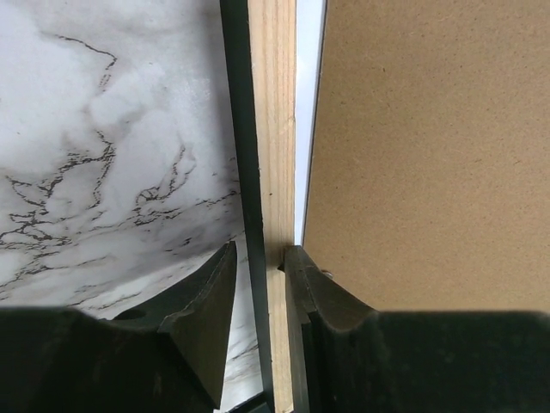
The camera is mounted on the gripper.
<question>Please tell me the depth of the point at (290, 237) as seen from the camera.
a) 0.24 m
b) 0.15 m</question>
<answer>b) 0.15 m</answer>
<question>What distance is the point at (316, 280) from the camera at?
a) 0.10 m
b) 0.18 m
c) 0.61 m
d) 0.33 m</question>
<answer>a) 0.10 m</answer>
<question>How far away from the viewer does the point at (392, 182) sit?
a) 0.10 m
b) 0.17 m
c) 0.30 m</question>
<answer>b) 0.17 m</answer>
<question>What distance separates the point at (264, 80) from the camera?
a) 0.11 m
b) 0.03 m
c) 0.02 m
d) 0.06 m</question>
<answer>a) 0.11 m</answer>
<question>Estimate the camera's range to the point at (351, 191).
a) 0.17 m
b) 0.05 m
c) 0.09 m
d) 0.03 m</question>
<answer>a) 0.17 m</answer>
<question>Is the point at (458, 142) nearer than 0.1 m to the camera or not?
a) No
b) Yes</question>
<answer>a) No</answer>
